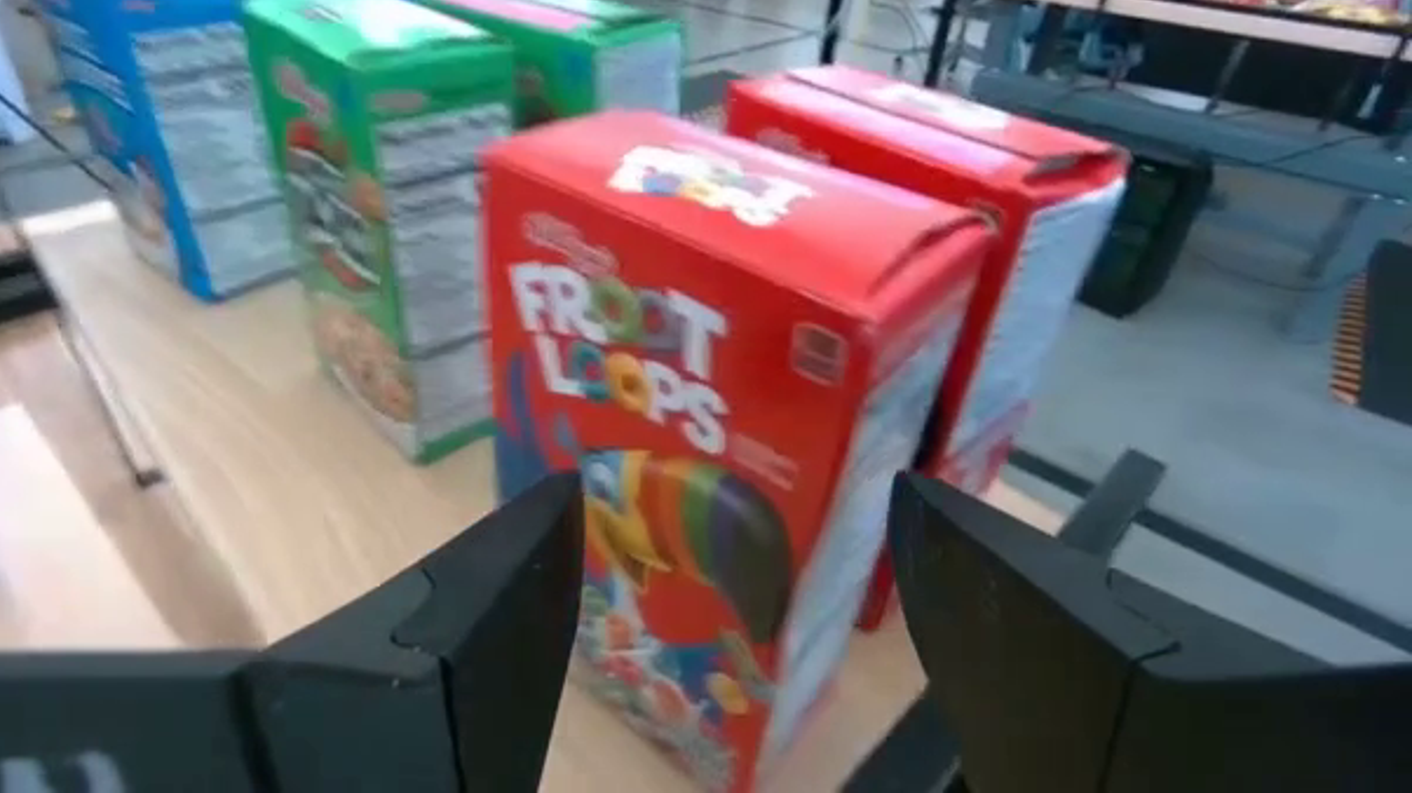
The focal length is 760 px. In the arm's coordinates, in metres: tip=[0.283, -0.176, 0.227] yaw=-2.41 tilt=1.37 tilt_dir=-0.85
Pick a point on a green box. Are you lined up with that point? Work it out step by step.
Green box: at (596, 45)
Going straight down, the gripper lands at: (714, 775)
Offset right in the image ≈ -0.032 m
Offset up in the image ≈ 0.126 m
Image right, in the arm's axes = (cos(yaw), sin(yaw)) = (cos(-2.41), sin(-2.41)) = (-0.744, -0.668)
Image up, in the arm's axes = (-sin(yaw), cos(yaw)) = (0.668, -0.744)
Move = offset right · image right + offset up · image up = -0.032 · (-0.744, -0.668) + 0.126 · (0.668, -0.744) = (0.108, -0.072) m
Goal = tip + move = (0.283, -0.176) + (0.108, -0.072) = (0.391, -0.248) m
Length of the move = √(0.108² + (-0.072)²) = 0.130 m
Lined up (within 0.02 m)? 0.130 ≥ 0.02, so no
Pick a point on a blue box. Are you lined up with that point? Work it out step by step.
Blue box: at (137, 3)
Going straight down, the gripper lands at: (714, 775)
Offset right in the image ≈ -0.184 m
Offset up in the image ≈ 0.184 m
Image right, in the arm's axes = (cos(yaw), sin(yaw)) = (cos(-2.41), sin(-2.41)) = (-0.744, -0.668)
Image up, in the arm's axes = (-sin(yaw), cos(yaw)) = (0.668, -0.744)
Move = offset right · image right + offset up · image up = -0.184 · (-0.744, -0.668) + 0.184 · (0.668, -0.744) = (0.260, -0.014) m
Goal = tip + move = (0.283, -0.176) + (0.260, -0.014) = (0.543, -0.190) m
Length of the move = √(0.260² + (-0.014)²) = 0.260 m
Lined up (within 0.02 m)? 0.260 ≥ 0.02, so no
